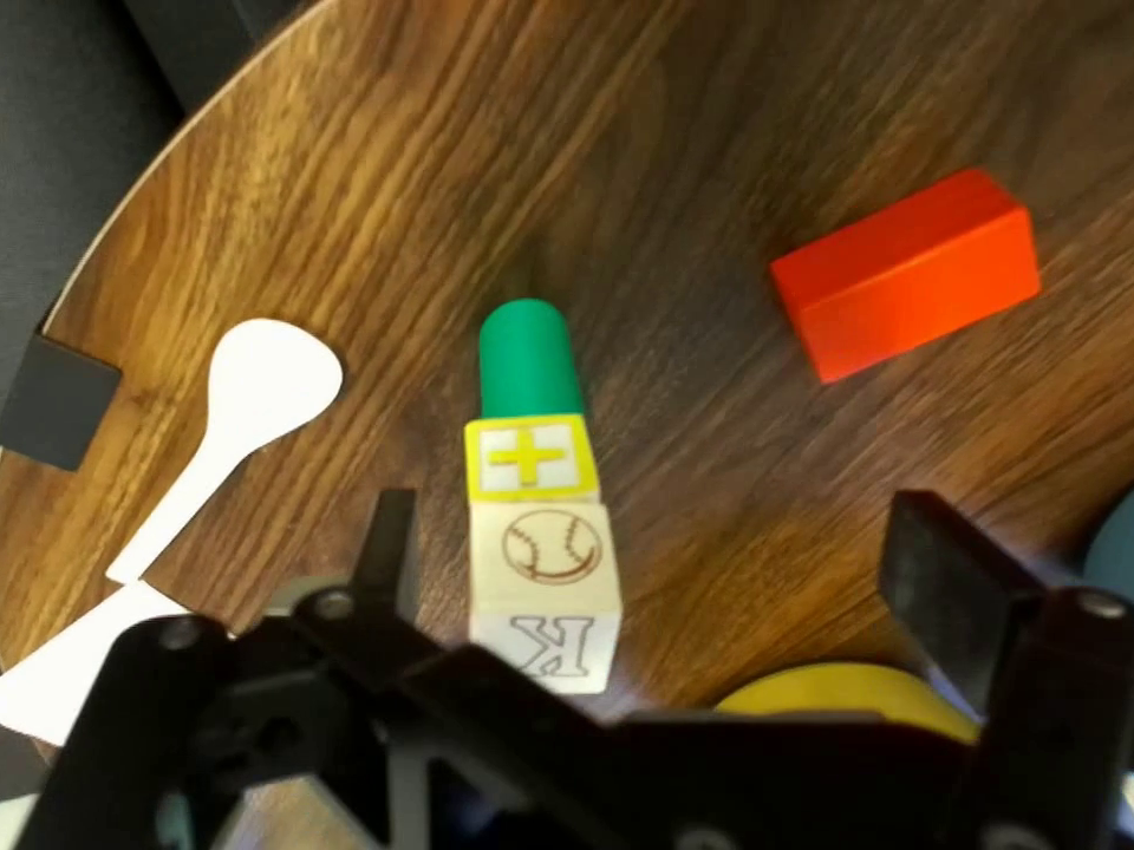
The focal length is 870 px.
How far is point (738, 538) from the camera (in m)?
0.334
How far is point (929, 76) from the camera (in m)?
0.224
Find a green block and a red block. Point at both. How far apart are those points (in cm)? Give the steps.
Green block: at (529, 381), depth ≈ 23.2 cm
Red block: at (918, 269), depth ≈ 22.7 cm
Difference across the image ≈ 10.5 cm
Depth difference = 23.2 − 22.7 = 0.5 cm
Total distance = √(difference across the image² + depth difference²) = √(10.5² + 0.5²) = 10.5 cm
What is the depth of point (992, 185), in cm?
23.0
